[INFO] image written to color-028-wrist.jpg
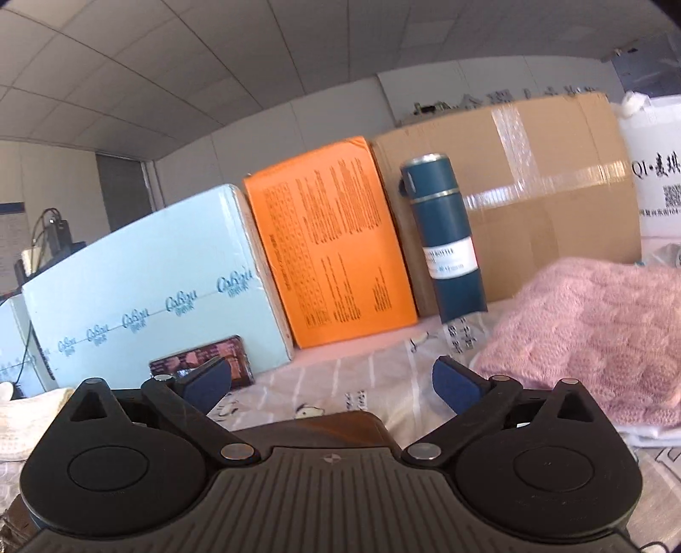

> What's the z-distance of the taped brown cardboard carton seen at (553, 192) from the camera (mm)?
357
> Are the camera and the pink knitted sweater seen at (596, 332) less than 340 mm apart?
yes
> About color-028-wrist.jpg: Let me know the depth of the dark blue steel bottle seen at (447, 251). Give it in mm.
351
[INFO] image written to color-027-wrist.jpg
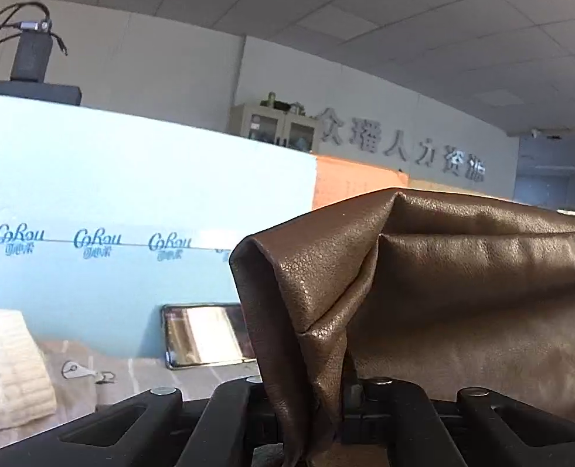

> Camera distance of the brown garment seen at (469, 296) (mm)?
126
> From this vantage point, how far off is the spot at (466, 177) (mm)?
5653
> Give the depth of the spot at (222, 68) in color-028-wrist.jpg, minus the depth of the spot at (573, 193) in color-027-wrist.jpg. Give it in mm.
-2888
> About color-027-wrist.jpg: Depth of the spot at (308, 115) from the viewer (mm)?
4548
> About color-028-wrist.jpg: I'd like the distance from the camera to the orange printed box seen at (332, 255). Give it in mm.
460
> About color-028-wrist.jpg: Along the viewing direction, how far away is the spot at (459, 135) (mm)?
379
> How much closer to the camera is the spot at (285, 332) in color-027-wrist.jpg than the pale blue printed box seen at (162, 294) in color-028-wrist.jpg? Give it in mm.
324
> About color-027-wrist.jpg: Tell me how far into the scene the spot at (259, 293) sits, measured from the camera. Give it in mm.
95
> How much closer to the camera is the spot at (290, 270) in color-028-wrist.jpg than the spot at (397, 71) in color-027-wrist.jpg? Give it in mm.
4116
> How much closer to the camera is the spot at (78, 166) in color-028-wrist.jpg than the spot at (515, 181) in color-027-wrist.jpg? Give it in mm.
3612
